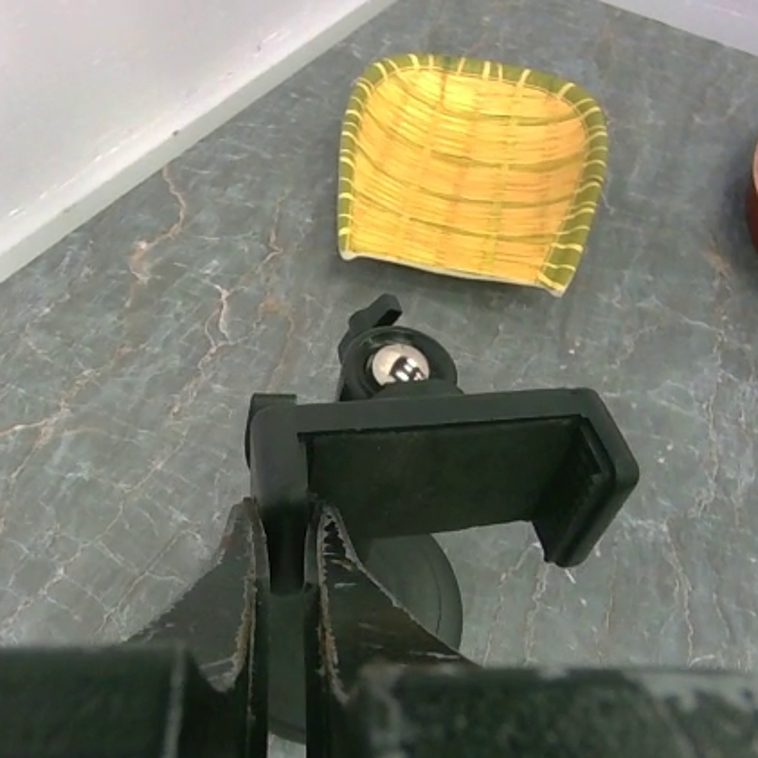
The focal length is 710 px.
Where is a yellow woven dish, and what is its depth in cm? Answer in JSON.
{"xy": [474, 161], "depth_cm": 47.9}
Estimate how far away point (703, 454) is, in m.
0.363
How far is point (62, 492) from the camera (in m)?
0.339
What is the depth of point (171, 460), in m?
0.351
